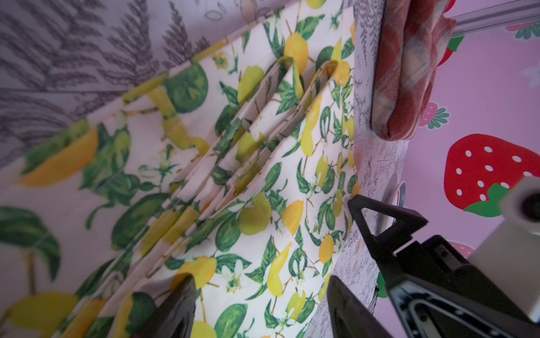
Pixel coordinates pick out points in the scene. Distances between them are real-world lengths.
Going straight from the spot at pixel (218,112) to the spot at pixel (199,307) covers 8.9 cm.
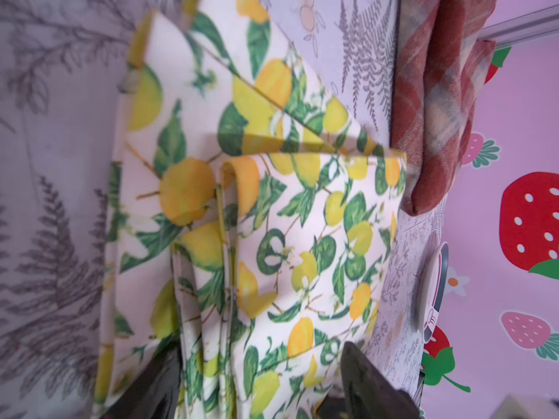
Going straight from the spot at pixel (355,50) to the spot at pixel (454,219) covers 54.5 cm.
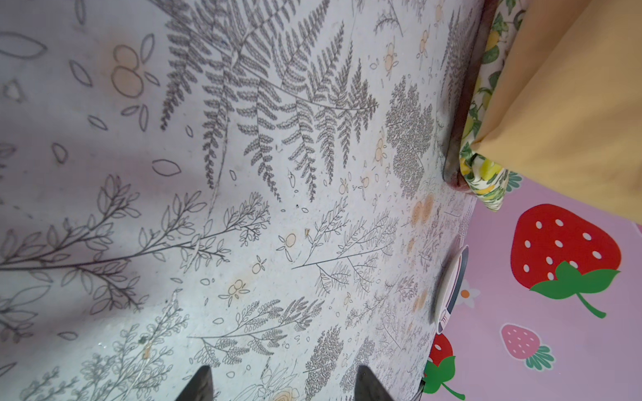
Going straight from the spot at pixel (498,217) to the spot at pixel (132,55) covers 80.6 cm.
